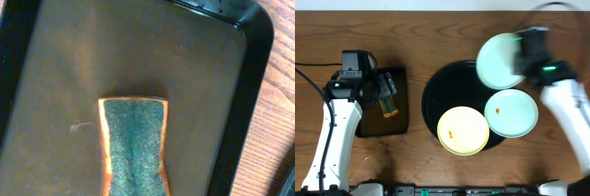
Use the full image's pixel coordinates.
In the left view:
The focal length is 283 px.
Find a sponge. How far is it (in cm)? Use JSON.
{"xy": [134, 156], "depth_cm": 22.3}
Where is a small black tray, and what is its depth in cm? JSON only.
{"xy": [53, 83], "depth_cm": 22.5}
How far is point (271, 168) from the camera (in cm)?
27.1
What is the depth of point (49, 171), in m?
0.229
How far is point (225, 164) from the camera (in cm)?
24.0
